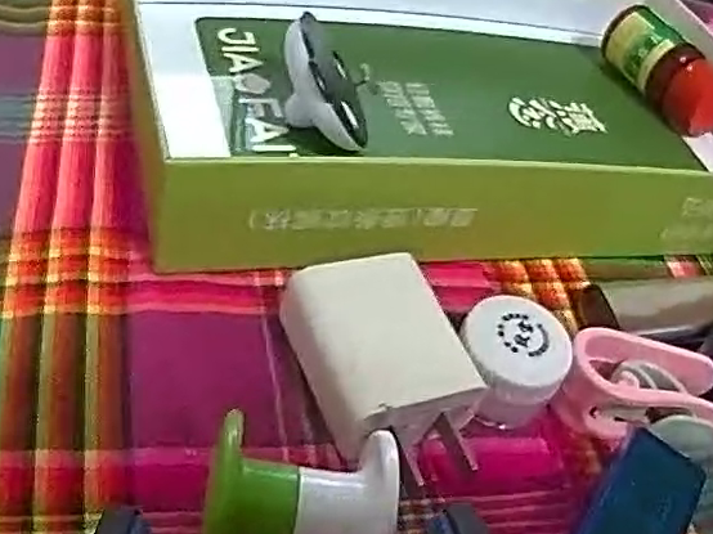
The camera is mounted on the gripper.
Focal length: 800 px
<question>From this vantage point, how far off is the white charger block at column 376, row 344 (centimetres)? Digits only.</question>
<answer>16.5</answer>
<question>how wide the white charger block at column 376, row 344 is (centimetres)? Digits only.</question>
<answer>3.4</answer>
